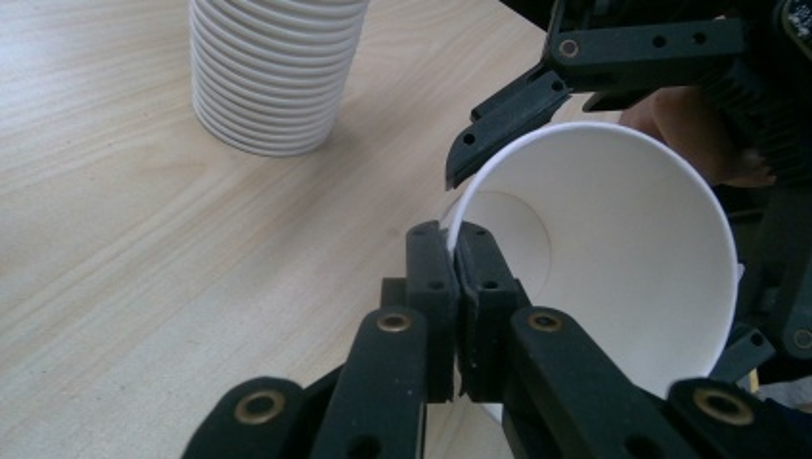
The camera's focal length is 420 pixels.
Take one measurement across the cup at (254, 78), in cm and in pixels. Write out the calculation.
Real span ~ 7.0 cm
Edges: (192, 78), (345, 78)
Apparent span = 345 - 192 = 153 px
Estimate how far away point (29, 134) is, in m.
0.169
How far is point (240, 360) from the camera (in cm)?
14.7
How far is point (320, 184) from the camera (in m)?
0.211
